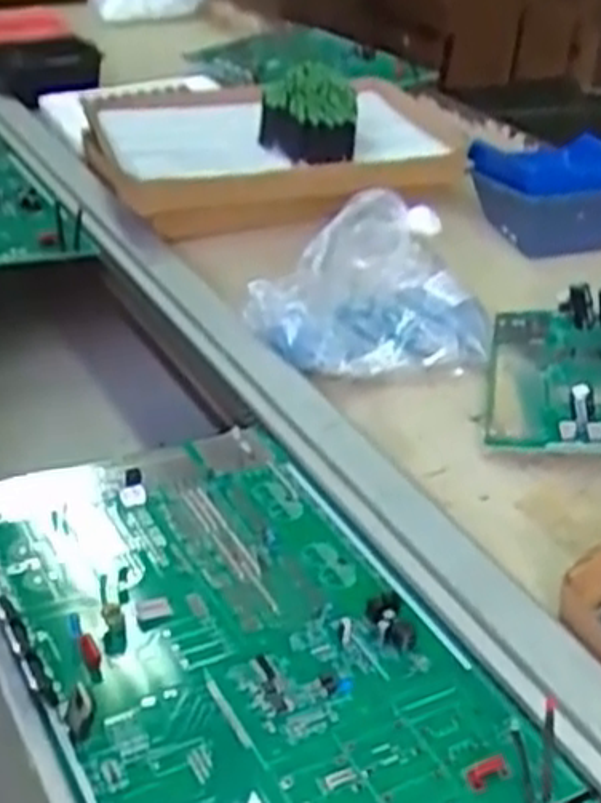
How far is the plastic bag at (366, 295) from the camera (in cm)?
72.4
